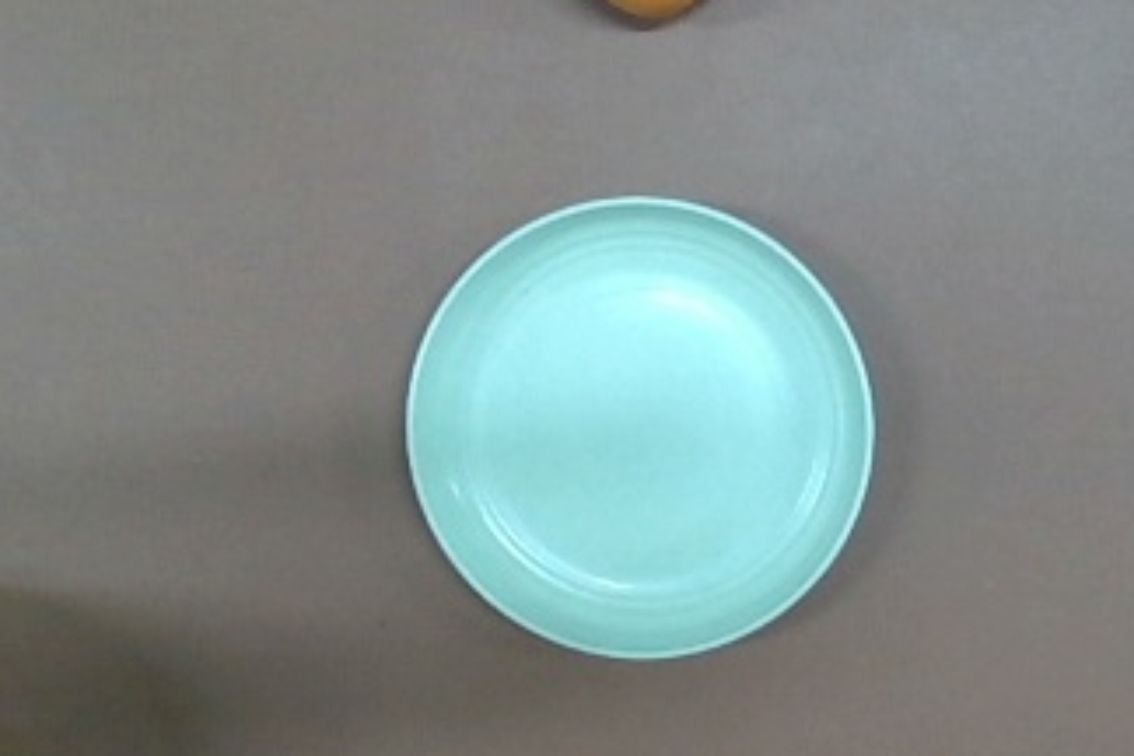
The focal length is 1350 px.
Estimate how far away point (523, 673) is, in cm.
61.8
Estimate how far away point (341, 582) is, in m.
0.609
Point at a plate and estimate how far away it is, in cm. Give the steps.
Pixel: (638, 428)
Edges: (407, 428), (873, 428)
Span in pixels = 873 − 407 = 466 px
Physical span ≈ 20.0 cm
Depth = focal length × physical span / span in pixels = 1350 × 20.0 / 466 = 57.9 cm
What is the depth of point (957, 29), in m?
0.573
